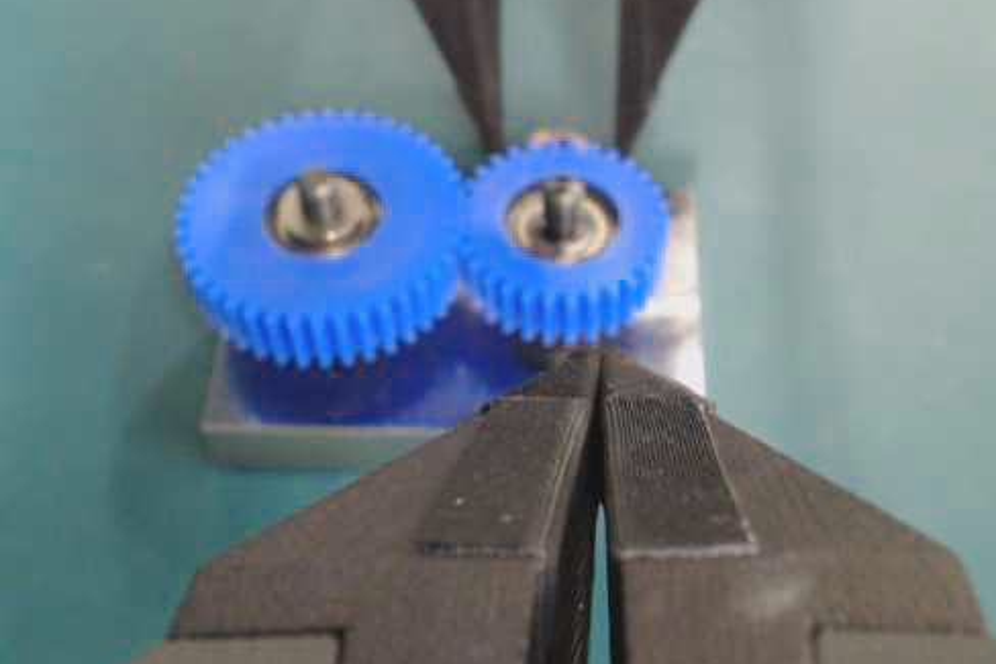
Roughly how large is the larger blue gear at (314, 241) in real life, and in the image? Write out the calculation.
True size ≈ 7.9 cm
Edges: (176, 241), (458, 241)
Apparent size = 458 − 176 = 282 px
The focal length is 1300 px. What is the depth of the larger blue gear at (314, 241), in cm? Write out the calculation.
Distance = focal length × true size ÷ apparent size = 1300 × 7.9 ÷ 282 = 36.4 cm
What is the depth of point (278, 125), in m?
0.392
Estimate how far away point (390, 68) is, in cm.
50.4
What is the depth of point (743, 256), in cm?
45.6
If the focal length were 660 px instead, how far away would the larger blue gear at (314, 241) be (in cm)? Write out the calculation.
Distance = focal length × true size ÷ apparent size = 660 × 7.9 ÷ 282 = 18.5 cm
